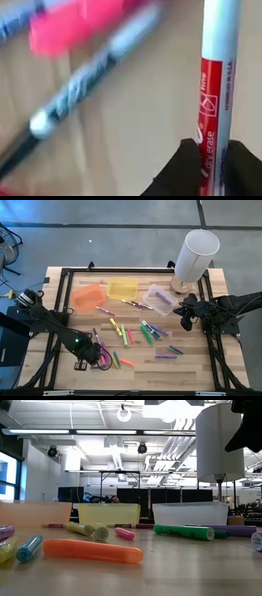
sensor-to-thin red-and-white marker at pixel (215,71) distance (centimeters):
8.1
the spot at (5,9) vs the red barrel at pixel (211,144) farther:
spot at (5,9)
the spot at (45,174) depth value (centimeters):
19.5
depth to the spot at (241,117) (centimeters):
17.6
